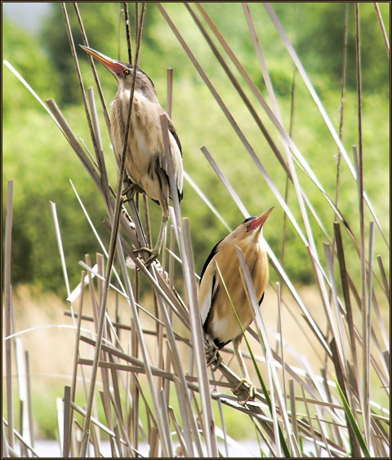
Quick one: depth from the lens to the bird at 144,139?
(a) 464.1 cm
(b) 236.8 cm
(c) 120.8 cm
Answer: (c) 120.8 cm
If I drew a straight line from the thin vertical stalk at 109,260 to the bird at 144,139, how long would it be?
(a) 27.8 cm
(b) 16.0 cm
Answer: (a) 27.8 cm
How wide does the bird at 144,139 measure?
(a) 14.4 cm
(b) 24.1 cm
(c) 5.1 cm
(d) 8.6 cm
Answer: (d) 8.6 cm
